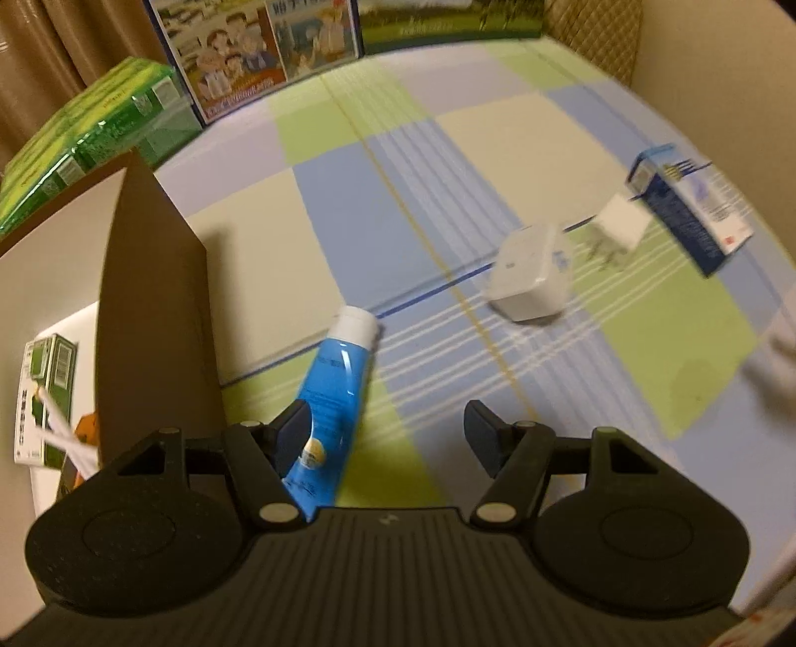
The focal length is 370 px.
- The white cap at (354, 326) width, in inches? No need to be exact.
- 1 inch
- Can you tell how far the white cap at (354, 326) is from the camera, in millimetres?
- 216 millimetres
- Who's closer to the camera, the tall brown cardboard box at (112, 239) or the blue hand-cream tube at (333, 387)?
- the tall brown cardboard box
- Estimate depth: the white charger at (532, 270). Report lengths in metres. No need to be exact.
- 0.20 metres
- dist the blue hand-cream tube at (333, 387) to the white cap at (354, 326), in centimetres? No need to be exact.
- 4 centimetres
